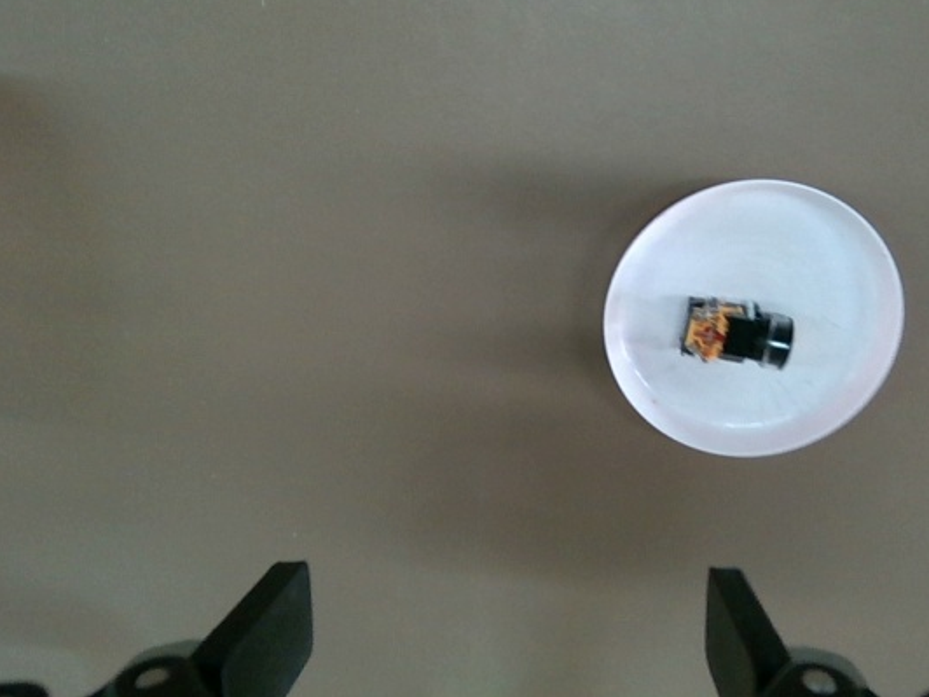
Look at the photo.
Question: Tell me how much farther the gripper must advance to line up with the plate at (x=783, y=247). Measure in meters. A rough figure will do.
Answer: 0.27 m

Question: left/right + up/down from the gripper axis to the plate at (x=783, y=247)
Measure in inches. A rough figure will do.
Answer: 6 in to the right and 3 in up

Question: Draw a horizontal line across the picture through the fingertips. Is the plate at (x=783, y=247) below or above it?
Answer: above

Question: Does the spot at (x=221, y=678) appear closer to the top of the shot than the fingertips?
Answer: no

